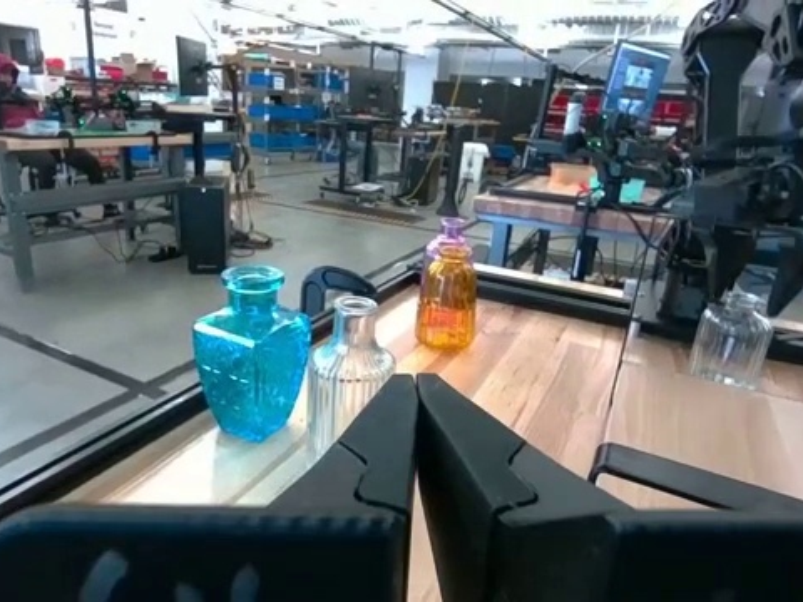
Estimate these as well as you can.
1. Camera distance of the teal blue vase? Report lengths in cm. Leave out the unit.
38.5
2. Sideways move to line up with the teal blue vase, please. Report lengths in cm.
9.4 to the left
